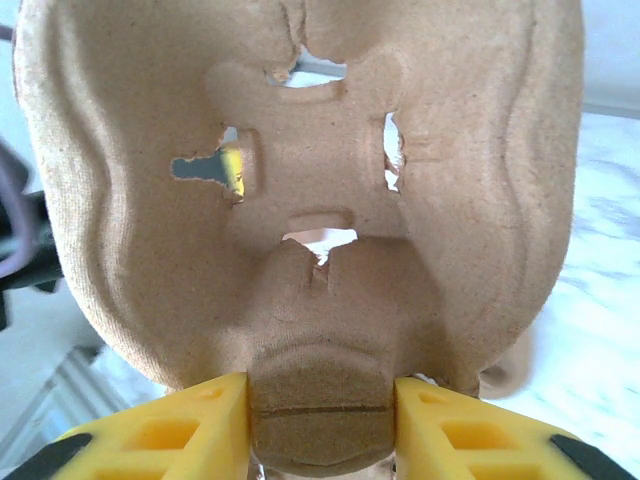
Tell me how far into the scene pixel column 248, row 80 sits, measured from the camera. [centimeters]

10.1 cm

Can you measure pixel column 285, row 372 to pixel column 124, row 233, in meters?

0.044 m

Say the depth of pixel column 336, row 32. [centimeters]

8.6 cm

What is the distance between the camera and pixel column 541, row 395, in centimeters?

42.2 cm

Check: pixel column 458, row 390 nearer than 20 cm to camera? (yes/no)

Yes

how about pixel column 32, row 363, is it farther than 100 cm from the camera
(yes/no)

No

